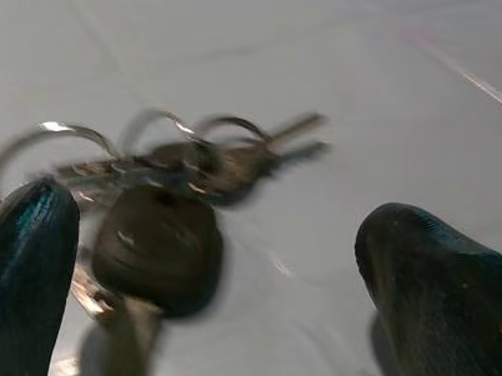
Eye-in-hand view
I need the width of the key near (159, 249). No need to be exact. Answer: 3 cm, roughly.
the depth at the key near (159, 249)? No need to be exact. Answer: I'd estimate 13 cm.
